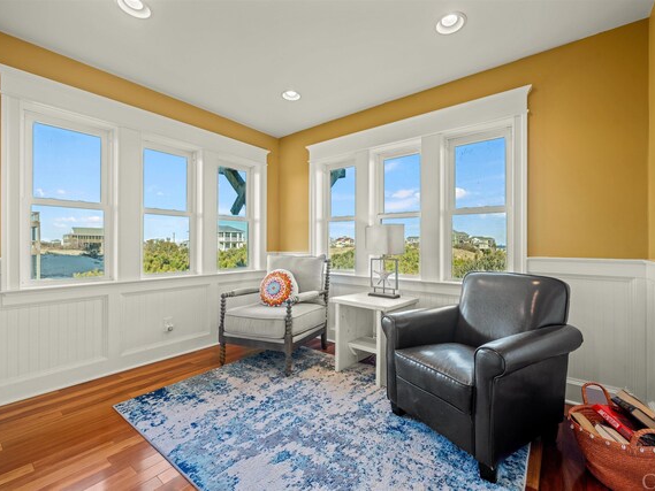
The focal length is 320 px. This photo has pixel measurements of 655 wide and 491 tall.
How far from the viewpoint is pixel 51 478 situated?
5.21ft

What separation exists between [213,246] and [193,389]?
5.05 feet

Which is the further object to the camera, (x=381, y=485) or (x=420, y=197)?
(x=420, y=197)

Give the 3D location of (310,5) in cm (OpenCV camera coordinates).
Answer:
(-10, -144, 195)

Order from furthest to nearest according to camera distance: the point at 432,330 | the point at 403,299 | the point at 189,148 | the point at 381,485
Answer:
1. the point at 189,148
2. the point at 403,299
3. the point at 432,330
4. the point at 381,485

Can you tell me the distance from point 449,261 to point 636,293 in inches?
50.1

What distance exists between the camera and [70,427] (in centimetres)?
203

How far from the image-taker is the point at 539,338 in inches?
62.6

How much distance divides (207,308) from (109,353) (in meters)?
0.94

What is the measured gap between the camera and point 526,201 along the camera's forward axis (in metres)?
2.44

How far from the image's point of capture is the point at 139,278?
3001mm

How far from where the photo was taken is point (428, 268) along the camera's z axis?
2984 millimetres

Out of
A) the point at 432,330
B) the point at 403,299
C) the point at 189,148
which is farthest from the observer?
the point at 189,148

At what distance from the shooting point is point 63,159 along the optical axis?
8.80 ft

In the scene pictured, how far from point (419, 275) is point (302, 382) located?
4.78ft

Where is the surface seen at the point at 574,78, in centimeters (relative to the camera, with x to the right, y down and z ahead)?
(176, -119, 225)

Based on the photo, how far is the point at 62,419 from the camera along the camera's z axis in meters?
2.12

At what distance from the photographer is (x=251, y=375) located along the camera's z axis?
274cm

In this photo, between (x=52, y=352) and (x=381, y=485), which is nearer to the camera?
(x=381, y=485)

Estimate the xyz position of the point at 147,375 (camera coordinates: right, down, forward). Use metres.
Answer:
(-1.50, 1.09, 2.77)

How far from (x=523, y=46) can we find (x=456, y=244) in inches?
62.3

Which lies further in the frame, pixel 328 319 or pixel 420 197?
pixel 328 319

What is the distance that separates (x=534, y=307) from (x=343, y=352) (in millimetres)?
1552
